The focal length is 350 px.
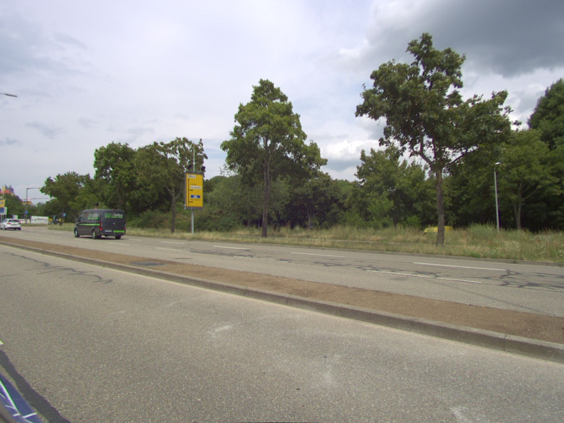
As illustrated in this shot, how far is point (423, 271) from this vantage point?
11.1 metres

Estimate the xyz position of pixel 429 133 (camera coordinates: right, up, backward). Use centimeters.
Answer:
(741, 380, -1777)

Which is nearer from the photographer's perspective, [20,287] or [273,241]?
[20,287]

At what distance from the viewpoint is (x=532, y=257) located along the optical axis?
1406 cm

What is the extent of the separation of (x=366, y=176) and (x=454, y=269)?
29.3m

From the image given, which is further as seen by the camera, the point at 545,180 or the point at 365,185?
the point at 365,185

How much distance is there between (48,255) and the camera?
559 inches

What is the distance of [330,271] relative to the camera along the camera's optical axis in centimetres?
1082

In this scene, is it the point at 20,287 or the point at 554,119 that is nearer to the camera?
the point at 20,287

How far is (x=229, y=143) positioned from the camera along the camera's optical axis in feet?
79.7

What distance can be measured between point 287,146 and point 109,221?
13774mm

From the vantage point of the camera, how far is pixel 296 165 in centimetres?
2702

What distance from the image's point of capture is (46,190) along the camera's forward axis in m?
56.6

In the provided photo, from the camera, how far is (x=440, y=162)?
17649mm

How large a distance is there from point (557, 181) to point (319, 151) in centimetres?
1919

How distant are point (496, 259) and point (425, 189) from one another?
24.2 metres

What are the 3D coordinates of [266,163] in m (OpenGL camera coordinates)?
(-1.16, 3.41, -25.71)

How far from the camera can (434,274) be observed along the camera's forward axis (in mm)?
10580

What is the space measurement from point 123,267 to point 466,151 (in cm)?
1689

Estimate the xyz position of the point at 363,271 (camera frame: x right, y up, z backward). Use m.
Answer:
(2.53, -1.82, -11.00)

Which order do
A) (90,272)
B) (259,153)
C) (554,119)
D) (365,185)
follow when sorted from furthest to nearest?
(365,185) > (554,119) > (259,153) > (90,272)

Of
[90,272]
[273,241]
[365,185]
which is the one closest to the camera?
[90,272]

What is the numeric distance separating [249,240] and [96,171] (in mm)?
23396
